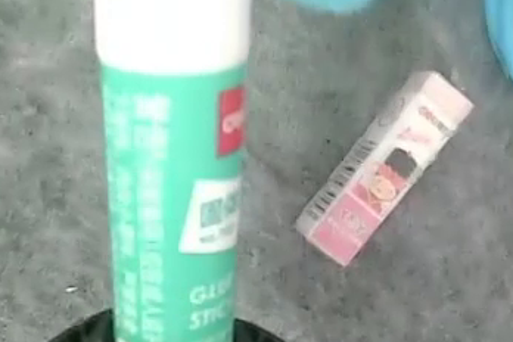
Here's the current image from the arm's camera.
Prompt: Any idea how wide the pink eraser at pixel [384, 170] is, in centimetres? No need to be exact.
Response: 2cm wide.

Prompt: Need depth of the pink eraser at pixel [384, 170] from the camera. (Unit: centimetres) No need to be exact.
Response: 19cm, roughly.

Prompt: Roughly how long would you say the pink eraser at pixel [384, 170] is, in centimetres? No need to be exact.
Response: close to 6cm

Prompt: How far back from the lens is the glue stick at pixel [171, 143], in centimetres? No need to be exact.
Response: It's 9cm away.

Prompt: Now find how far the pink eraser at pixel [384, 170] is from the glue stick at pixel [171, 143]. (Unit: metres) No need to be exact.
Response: Straight line: 0.11m.

